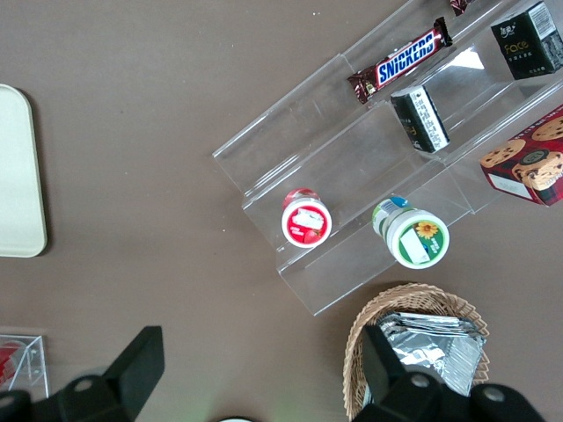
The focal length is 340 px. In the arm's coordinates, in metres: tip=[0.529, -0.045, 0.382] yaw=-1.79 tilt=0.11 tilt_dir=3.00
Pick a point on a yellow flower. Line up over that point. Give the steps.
Yellow flower: pixel (427, 229)
Going straight down, the gripper lands at: (276, 197)
Error right in the image: about 0.141 m
Error up in the image: about -0.004 m
Image right, in the arm's axes = (cos(yaw), sin(yaw)) = (cos(-1.79), sin(-1.79)) = (-0.217, -0.976)
Image up, in the arm's axes = (-sin(yaw), cos(yaw)) = (0.976, -0.217)
Move = error right * image right + error up * image up = 0.141 * (-0.217, -0.976) + (-0.004) * (0.976, -0.217) = (-0.035, -0.137) m
New position = tip + move = (0.529, -0.045) + (-0.035, -0.137) = (0.494, -0.182) m
Length of the move = sqrt((-0.035)^2 + (-0.137)^2) = 0.141 m
Already lined up (within 0.02 m)? 0.141 >= 0.02, so no
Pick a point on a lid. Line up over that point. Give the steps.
Lid: pixel (305, 219)
Going straight down, the gripper lands at: (276, 197)
Error right in the image: about 0.034 m
Error up in the image: about -0.008 m
Image right, in the arm's axes = (cos(yaw), sin(yaw)) = (cos(-1.79), sin(-1.79)) = (-0.217, -0.976)
Image up, in the arm's axes = (-sin(yaw), cos(yaw)) = (0.976, -0.217)
Move = error right * image right + error up * image up = 0.034 * (-0.217, -0.976) + (-0.008) * (0.976, -0.217) = (-0.015, -0.031) m
New position = tip + move = (0.529, -0.045) + (-0.015, -0.031) = (0.514, -0.076) m
Length of the move = sqrt((-0.015)^2 + (-0.031)^2) = 0.034 m
Already lined up (within 0.02 m)? 0.034 >= 0.02, so no
